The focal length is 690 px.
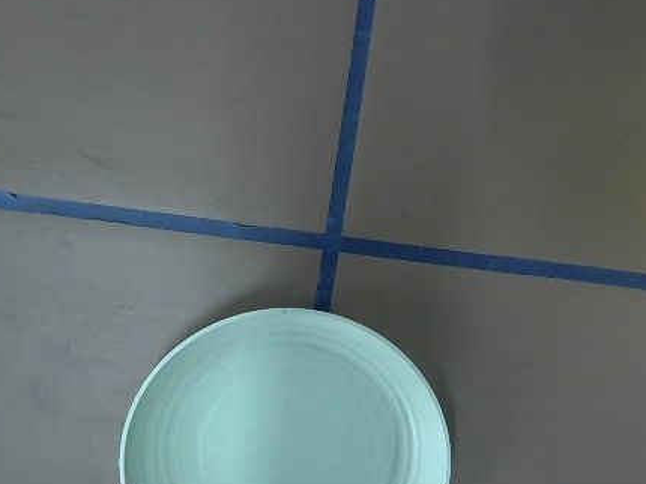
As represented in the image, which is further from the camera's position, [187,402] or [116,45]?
[187,402]

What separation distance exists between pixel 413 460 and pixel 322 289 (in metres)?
0.125

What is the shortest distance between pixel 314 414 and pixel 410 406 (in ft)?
0.199

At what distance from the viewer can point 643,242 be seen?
1.434ft

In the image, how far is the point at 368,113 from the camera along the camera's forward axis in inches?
16.34

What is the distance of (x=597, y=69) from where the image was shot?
1.375 feet

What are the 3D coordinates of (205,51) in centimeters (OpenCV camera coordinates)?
(-6.8, -11.0, 40.4)

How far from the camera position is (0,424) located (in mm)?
430

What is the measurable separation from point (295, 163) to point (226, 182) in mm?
43

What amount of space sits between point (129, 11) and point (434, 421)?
11.88 inches

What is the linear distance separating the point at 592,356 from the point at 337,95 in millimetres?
231

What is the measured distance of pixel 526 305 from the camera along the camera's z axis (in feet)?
1.440

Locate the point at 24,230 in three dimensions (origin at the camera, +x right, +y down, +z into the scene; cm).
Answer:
(-17.9, -0.7, 41.3)

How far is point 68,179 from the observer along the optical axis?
0.410 meters

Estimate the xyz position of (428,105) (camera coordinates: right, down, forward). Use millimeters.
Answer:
(62, -80, 416)

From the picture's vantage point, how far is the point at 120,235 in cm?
41.7

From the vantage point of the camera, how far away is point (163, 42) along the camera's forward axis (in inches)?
15.82

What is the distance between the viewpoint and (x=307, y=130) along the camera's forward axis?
16.31 inches

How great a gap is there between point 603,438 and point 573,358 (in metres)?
0.060
